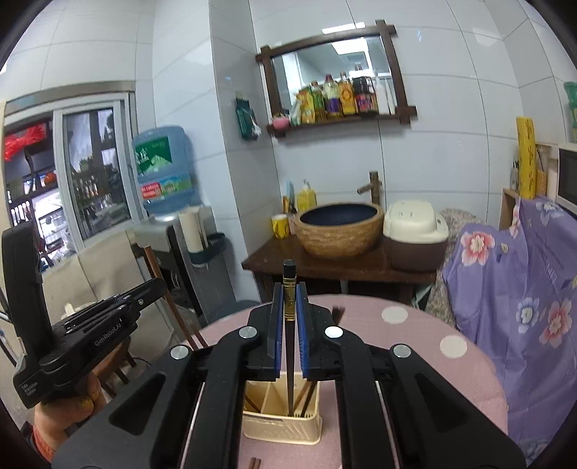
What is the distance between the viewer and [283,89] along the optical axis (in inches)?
40.98

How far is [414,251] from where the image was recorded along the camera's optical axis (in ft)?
1.974

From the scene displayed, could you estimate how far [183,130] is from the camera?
33.58 inches

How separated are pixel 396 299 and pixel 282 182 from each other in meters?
0.859

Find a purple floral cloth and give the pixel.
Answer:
[523, 289]

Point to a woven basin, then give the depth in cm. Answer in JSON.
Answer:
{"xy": [339, 227], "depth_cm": 75.8}

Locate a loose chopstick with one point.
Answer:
(254, 462)

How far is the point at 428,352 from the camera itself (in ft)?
1.179

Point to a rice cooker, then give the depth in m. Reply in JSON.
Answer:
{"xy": [414, 231], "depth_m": 0.584}

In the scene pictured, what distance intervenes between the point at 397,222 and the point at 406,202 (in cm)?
20.5

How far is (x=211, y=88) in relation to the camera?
767 millimetres

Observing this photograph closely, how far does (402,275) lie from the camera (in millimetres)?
665

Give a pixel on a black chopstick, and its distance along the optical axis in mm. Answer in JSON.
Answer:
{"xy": [289, 289], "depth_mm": 122}

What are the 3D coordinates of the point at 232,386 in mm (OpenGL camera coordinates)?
(-16, -43, -49)

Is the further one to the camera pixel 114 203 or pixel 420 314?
pixel 114 203

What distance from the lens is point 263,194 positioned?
1.119 metres

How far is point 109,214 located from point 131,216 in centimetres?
13.0

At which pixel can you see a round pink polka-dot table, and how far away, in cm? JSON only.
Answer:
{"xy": [414, 332], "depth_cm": 42.5}

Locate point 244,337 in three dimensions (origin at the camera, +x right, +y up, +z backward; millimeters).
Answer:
(-16, -38, -73)

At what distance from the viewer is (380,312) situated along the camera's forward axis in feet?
1.723

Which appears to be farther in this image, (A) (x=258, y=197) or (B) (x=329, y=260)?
(A) (x=258, y=197)

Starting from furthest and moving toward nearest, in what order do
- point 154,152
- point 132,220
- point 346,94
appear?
1. point 132,220
2. point 346,94
3. point 154,152

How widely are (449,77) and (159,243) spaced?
154.1cm
